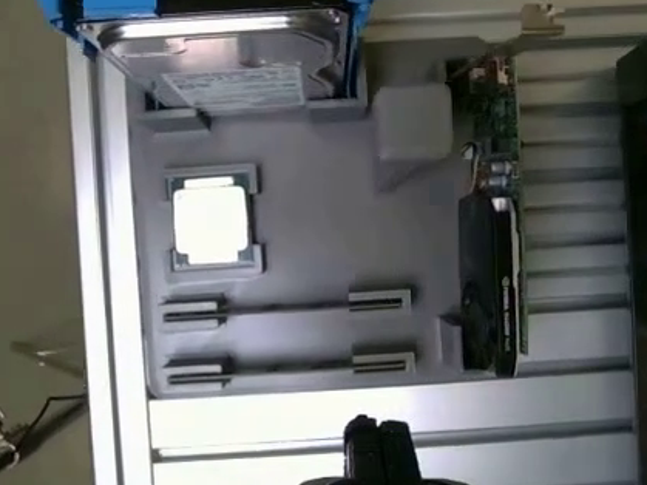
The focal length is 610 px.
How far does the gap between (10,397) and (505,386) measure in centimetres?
117.3

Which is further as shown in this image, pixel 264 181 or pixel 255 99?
pixel 264 181

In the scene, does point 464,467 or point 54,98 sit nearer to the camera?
point 464,467

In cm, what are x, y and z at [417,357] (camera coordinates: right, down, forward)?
(5.6, 6.9, 36.0)

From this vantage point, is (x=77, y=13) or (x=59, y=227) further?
(x=59, y=227)

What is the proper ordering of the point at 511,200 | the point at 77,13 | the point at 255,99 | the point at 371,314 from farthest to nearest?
the point at 371,314 → the point at 255,99 → the point at 511,200 → the point at 77,13

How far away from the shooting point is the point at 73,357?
4.050ft

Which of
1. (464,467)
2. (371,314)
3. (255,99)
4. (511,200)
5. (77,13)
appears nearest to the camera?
(77,13)

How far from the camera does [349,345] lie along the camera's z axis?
36.1 centimetres

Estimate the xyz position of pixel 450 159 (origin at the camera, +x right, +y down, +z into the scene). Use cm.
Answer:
(7.5, -4.9, 36.2)

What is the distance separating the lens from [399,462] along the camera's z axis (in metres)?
0.129

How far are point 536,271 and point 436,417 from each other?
4.33 inches

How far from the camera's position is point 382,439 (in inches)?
5.50

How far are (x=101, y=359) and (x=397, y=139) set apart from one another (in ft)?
0.805

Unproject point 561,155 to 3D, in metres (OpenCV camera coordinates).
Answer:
(0.146, -0.054, 0.373)

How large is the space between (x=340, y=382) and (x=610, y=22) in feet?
0.906

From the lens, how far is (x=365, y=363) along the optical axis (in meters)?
0.344

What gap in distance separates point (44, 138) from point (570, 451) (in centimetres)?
119.0

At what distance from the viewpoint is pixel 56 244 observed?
48.96 inches

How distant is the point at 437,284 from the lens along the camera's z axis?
361 millimetres

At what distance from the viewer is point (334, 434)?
37.2 centimetres

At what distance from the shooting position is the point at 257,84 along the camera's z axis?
293mm

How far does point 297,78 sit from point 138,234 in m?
0.148
